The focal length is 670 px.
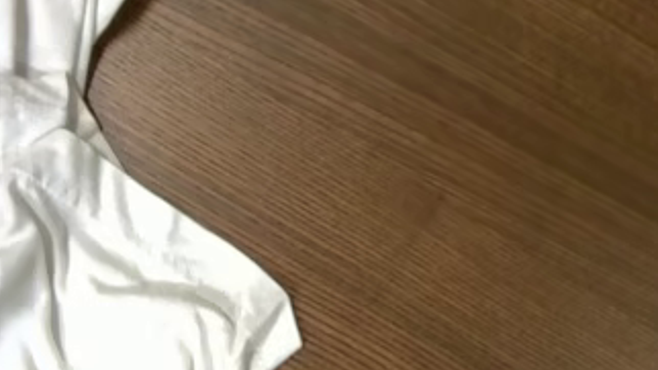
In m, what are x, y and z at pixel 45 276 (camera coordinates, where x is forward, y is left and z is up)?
(0.236, 0.096, -0.032)

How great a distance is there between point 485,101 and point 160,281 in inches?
5.65

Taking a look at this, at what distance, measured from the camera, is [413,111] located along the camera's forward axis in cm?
26.4

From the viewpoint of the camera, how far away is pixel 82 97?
0.25 m

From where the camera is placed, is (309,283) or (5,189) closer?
(5,189)

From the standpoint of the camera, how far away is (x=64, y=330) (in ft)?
0.79

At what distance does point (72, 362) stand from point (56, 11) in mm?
122

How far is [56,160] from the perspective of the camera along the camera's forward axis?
235 mm

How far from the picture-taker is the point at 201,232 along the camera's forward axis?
0.25 meters

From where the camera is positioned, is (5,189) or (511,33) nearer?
(5,189)

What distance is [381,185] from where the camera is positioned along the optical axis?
0.852ft

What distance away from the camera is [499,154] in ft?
0.87

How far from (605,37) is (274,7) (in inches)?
5.47

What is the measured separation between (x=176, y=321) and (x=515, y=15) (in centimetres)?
18.0

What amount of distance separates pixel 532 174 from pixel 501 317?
6.0 cm

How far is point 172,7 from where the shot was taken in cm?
25.9

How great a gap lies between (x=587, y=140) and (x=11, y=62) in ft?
0.72

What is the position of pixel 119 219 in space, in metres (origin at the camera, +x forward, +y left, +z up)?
(0.245, 0.074, -0.013)

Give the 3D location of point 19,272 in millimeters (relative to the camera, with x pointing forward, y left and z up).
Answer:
(230, 103, -30)

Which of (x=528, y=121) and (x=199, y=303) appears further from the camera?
(x=528, y=121)

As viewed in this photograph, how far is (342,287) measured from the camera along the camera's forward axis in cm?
25.4
